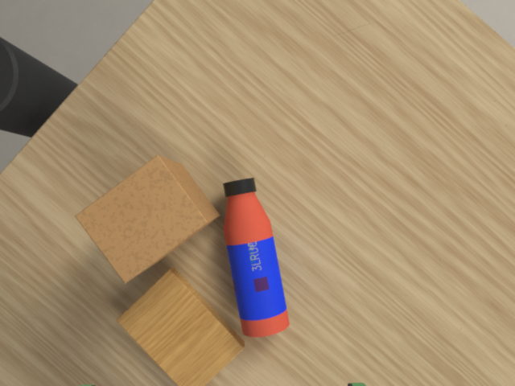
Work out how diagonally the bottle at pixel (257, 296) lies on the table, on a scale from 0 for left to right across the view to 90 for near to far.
79 deg

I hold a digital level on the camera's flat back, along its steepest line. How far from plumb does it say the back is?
90 deg

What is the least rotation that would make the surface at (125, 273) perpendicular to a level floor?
90 deg

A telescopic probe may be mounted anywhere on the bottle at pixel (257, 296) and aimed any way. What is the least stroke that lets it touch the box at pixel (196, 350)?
1 cm

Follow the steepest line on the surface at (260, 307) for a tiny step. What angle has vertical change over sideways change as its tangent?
2 deg

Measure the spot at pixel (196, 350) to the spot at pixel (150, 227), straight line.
15 cm

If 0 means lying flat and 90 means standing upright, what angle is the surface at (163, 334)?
0 deg

